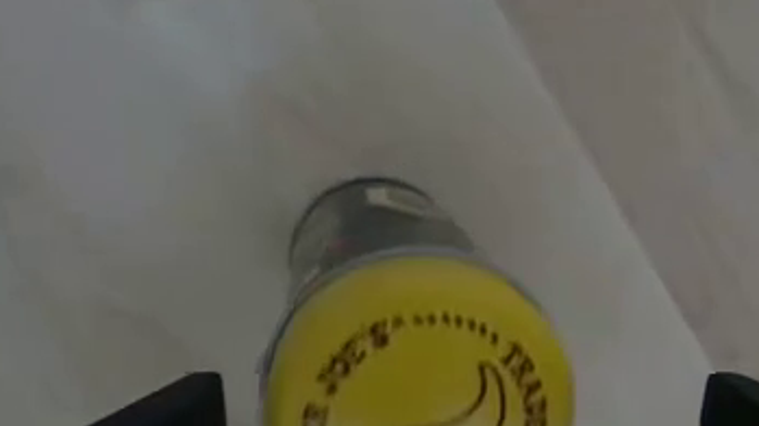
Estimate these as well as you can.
How far am I from the yellow lid, measured at the fingertips?
Answer: 1.1 cm.
